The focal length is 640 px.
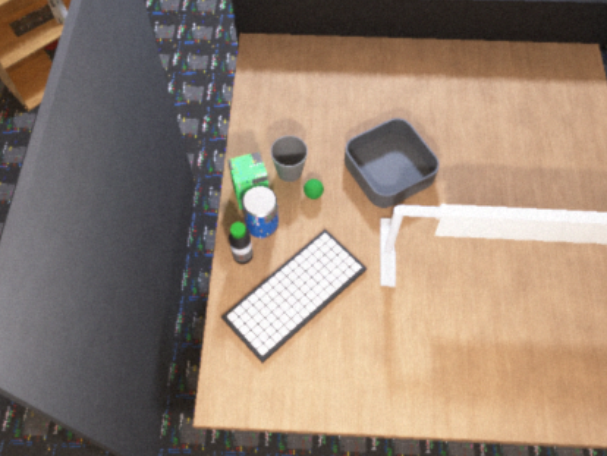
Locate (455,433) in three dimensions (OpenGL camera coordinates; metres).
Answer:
(0.291, -0.394, -1.234)

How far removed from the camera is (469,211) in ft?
3.997

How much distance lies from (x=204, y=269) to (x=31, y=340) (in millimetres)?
1253

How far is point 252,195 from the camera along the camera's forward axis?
4.406 ft

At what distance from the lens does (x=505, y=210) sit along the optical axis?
4.005 ft

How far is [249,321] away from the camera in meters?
1.315

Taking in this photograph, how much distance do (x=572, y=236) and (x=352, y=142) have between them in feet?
1.704

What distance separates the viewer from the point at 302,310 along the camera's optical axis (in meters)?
1.327

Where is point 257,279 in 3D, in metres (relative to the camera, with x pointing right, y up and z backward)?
(-0.100, -0.111, -1.376)

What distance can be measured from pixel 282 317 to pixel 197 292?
1004 millimetres

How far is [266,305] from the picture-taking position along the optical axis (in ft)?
4.376

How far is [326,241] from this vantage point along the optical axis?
1.399m

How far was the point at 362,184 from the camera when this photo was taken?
4.769ft

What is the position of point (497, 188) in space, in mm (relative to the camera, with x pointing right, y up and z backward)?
(449, 92, -1481)

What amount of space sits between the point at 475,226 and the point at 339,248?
0.299 m

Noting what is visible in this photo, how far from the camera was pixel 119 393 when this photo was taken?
1.571m

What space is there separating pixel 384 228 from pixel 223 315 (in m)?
0.403
